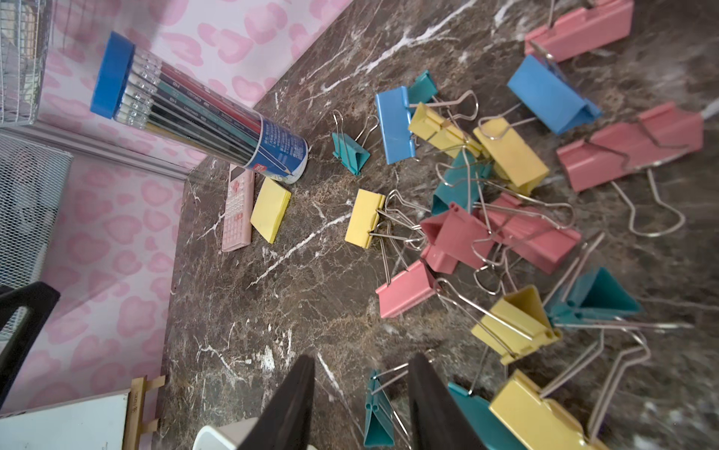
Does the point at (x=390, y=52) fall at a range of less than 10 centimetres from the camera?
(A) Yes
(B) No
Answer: B
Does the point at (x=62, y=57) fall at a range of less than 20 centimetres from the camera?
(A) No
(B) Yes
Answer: A
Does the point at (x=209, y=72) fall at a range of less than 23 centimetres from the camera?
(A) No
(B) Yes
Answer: A
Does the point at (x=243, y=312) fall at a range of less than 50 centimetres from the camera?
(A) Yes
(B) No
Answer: A
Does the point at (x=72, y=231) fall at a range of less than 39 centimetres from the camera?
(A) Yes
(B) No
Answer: B
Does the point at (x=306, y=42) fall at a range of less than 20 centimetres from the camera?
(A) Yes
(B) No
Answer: B
